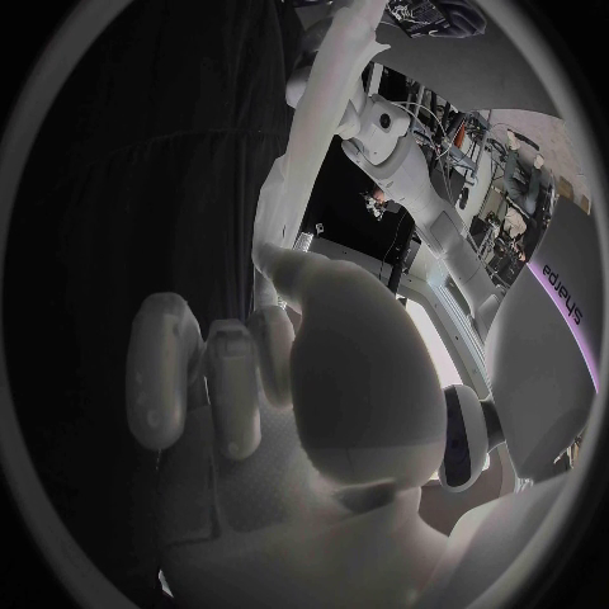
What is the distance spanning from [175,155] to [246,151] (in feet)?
1.639

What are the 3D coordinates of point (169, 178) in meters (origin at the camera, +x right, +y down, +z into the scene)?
(-0.396, -0.306, 0.374)

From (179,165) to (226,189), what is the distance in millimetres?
315

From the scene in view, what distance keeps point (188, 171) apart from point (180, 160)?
0.051 metres

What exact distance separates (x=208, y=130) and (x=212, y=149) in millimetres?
68

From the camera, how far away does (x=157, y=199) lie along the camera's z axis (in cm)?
36.0

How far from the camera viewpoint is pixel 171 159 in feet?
1.169

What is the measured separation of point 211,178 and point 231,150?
17.4 centimetres

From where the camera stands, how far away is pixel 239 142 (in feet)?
2.170

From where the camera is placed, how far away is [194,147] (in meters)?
0.427

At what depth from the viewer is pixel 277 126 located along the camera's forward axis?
0.977m

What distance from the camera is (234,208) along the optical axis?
81.5cm

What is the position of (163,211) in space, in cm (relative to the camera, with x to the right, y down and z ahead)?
(-41.8, -22.8, 39.3)

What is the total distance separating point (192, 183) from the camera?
47.9 cm

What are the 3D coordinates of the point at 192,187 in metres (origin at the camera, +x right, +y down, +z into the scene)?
(-0.385, -0.335, 0.485)

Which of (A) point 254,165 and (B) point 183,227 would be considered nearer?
(B) point 183,227

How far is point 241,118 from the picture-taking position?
1.973ft

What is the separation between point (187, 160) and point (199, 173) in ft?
0.265

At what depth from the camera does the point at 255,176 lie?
3.087 ft
